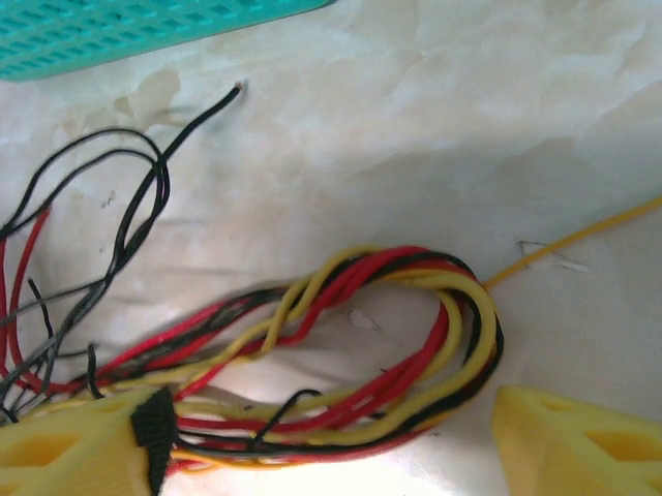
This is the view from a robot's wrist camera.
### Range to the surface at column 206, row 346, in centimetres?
15

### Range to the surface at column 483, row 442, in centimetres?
10

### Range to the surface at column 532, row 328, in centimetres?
10

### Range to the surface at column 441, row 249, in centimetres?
11

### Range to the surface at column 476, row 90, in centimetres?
11

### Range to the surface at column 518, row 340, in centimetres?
10

